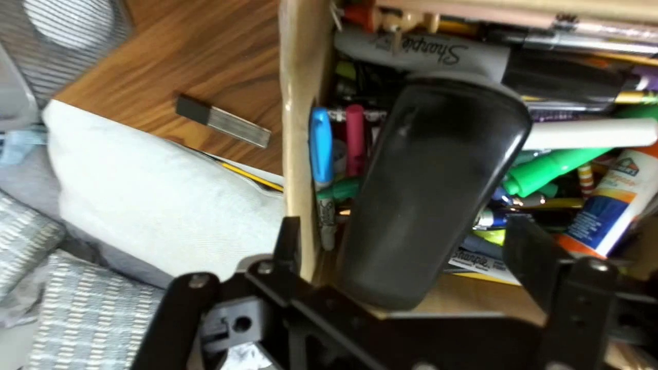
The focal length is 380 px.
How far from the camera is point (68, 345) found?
0.805 metres

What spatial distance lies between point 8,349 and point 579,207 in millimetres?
1117

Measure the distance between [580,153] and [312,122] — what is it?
0.150 metres

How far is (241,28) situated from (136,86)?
0.312ft

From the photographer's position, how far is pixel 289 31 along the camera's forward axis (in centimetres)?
14.8

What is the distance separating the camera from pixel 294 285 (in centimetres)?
10.5

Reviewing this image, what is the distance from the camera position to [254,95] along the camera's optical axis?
26.6 cm

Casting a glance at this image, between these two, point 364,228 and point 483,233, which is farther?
point 483,233

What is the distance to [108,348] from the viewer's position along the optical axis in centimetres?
82.8

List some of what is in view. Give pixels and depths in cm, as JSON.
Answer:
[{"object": "glossy black oblong eyeglass case", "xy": [433, 190], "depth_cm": 17.6}, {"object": "silver-and-black stick", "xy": [224, 122], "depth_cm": 27.8}, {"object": "brown wooden tabletop", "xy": [216, 57], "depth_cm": 25.4}]

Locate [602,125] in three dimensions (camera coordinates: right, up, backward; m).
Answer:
(0.142, 0.032, -0.198)

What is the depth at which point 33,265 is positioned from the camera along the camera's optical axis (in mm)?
858

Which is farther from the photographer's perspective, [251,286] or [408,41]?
[408,41]

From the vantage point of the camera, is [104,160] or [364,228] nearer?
[364,228]

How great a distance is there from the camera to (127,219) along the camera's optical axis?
0.737m

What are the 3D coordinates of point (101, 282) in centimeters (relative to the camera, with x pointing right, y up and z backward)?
(-53.7, -22.4, -88.0)

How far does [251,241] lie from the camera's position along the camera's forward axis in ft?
2.263
